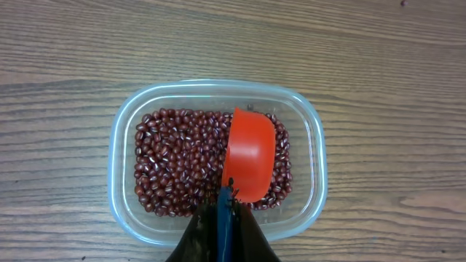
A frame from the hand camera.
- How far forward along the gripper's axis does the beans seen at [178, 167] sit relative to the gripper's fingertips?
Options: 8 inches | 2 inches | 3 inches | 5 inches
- 3 inches
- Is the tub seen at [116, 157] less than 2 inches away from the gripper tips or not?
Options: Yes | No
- No
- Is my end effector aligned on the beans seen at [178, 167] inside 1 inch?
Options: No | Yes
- No
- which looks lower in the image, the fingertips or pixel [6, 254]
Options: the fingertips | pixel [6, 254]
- pixel [6, 254]
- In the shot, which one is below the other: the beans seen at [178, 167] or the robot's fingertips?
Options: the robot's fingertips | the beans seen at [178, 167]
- the robot's fingertips
